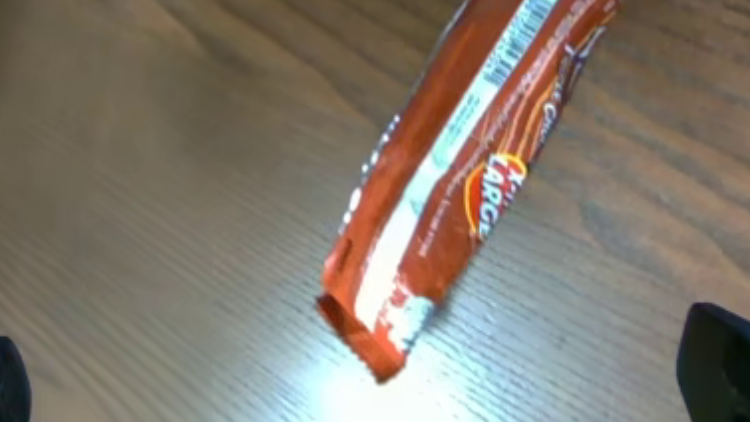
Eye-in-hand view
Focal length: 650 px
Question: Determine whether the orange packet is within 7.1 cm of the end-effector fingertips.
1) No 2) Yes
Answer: 1)

